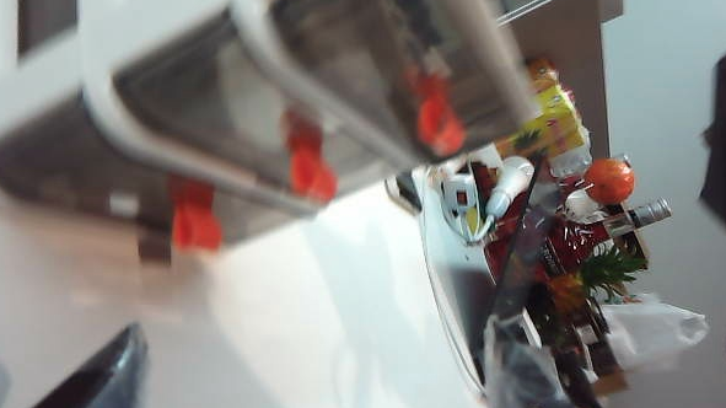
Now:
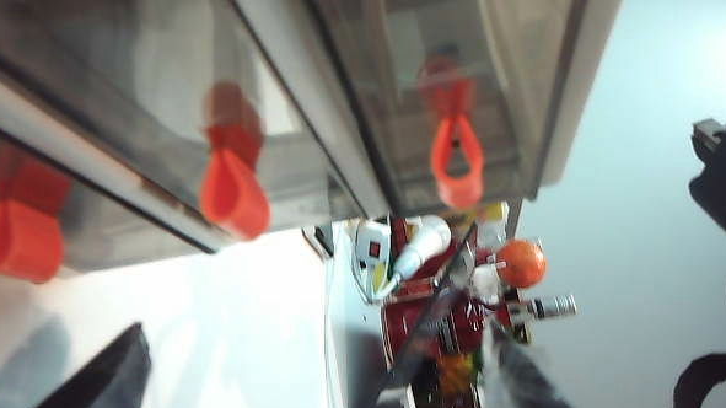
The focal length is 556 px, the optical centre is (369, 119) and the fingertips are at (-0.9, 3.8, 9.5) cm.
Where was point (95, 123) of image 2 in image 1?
[221, 153]
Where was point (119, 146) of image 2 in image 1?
[238, 162]
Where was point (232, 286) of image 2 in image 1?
[343, 245]
